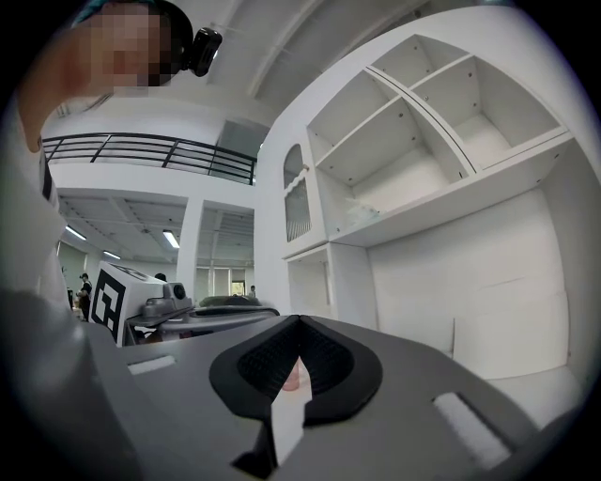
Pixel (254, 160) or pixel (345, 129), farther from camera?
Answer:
pixel (254, 160)
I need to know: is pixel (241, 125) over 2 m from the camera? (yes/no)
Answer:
Yes
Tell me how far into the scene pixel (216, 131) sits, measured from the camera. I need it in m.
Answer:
2.46
